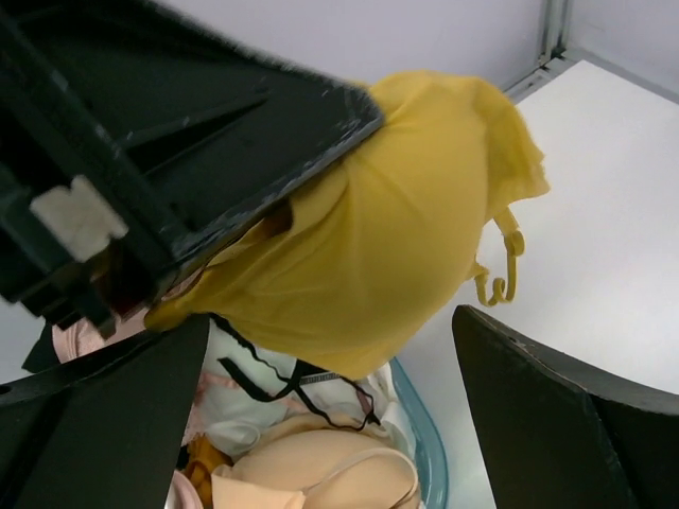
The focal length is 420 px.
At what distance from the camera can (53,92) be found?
0.07m

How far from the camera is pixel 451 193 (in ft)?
0.43

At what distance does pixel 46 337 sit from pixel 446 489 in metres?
0.38

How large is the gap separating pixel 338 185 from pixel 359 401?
274 millimetres

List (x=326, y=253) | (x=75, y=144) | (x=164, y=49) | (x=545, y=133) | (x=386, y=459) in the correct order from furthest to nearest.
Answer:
(x=545, y=133), (x=386, y=459), (x=326, y=253), (x=164, y=49), (x=75, y=144)

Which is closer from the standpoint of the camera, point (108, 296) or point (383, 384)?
point (108, 296)

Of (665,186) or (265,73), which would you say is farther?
(665,186)

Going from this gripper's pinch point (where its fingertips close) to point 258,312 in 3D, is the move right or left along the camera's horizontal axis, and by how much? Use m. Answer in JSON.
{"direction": "left", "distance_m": 0.021}

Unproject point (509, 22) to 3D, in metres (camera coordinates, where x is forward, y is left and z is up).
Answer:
(0.558, -0.231, 0.320)

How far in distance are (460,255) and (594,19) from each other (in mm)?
595

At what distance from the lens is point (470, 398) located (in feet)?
0.43

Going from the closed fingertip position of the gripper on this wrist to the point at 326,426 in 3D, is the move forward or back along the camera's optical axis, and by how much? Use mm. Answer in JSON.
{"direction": "forward", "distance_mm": 185}

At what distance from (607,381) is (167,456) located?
0.364ft

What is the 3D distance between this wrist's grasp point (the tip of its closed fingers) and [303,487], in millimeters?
172

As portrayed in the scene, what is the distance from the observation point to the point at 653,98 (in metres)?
0.50

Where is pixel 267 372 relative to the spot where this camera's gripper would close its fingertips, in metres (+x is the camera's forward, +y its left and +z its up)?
(0.204, 0.057, -0.077)

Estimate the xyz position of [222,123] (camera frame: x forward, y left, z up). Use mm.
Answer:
(93, 26, 30)

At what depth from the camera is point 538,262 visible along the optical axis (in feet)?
1.44

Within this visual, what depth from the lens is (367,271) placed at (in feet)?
0.41

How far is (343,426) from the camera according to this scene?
33.5 centimetres

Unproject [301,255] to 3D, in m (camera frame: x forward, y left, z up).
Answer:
(0.119, 0.011, 0.001)

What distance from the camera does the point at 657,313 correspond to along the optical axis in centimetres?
38.1

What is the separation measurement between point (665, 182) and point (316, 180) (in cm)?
49.0

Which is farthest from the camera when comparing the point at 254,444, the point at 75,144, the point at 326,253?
the point at 254,444

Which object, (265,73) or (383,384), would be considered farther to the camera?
(383,384)

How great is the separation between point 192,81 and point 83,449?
3.09 inches

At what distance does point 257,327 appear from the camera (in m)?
0.13
